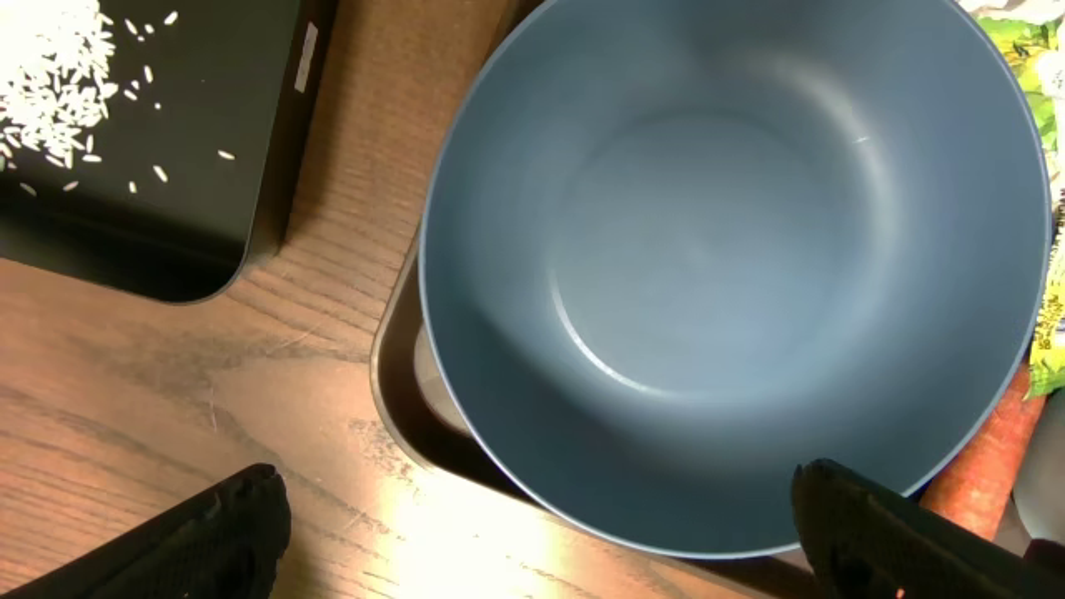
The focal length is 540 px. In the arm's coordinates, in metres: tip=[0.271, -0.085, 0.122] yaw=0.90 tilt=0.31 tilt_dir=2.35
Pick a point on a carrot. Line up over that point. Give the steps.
Carrot: pixel (967, 496)
Spot straight below the gripper: (522, 343)
Error right in the picture ≈ 0.179 m
Error up in the picture ≈ -0.061 m
Picture right, in the arm's axes = (cos(yaw), sin(yaw)) = (cos(0.90), sin(0.90)) = (0.622, 0.783)
Picture up, in the arm's axes = (-sin(yaw), cos(yaw)) = (-0.783, 0.622)
Move = error right × picture right + error up × picture up = 0.179 × (0.622, 0.783) + (-0.061) × (-0.783, 0.622) = (0.159, 0.102) m
New position = tip + move = (0.271, -0.085) + (0.159, 0.102) = (0.430, 0.017) m
Distance to move = √(0.159² + 0.102²) = 0.189 m
Lined up already (within 0.02 m)? 0.189 ≥ 0.02, so no
